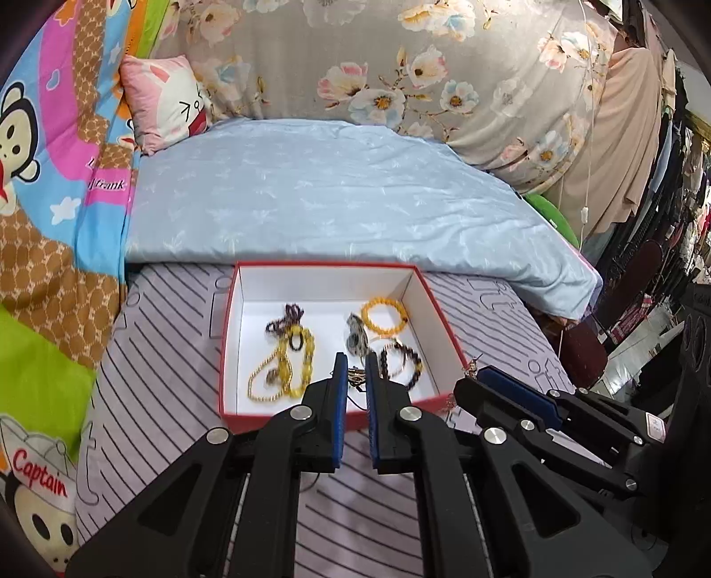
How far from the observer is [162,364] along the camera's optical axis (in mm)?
240

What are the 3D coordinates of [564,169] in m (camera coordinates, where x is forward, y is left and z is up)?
(0.912, -0.978, 0.561)

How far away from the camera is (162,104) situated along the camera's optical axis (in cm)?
50.9

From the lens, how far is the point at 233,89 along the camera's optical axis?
2.458 feet

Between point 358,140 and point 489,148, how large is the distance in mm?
609

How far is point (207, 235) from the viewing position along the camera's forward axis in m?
0.358

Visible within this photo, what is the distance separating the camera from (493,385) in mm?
132

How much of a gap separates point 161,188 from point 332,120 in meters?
0.760

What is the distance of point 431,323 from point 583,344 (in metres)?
1.030

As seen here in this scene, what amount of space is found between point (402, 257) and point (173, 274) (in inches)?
13.92

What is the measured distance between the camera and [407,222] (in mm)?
500

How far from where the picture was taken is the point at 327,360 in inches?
11.79

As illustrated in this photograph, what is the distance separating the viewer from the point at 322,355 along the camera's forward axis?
302 mm

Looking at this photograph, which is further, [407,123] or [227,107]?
[407,123]

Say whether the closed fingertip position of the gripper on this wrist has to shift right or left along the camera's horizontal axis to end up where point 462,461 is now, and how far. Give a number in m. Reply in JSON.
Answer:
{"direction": "right", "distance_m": 0.031}

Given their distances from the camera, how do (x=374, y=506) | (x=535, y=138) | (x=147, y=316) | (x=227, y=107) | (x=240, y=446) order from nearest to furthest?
(x=240, y=446) < (x=374, y=506) < (x=147, y=316) < (x=227, y=107) < (x=535, y=138)

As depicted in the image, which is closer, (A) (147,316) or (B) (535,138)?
(A) (147,316)

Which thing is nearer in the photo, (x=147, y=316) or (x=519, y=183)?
(x=147, y=316)

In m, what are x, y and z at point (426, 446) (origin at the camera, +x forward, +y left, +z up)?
(0.064, -0.019, -0.043)

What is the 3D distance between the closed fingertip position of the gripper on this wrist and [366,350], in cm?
18.3

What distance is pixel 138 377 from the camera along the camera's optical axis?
218 mm

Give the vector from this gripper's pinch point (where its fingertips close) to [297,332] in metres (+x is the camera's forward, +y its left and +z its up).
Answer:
(0.178, 0.067, -0.016)

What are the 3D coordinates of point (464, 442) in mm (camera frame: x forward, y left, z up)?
(69, -33, -47)

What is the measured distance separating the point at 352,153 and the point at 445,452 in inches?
33.94

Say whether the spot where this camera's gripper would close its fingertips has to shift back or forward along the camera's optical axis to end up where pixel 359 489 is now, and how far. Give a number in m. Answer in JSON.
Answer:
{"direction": "forward", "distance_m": 0.072}

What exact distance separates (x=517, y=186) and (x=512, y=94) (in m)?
0.449

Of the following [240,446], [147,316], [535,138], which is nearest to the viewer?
[240,446]
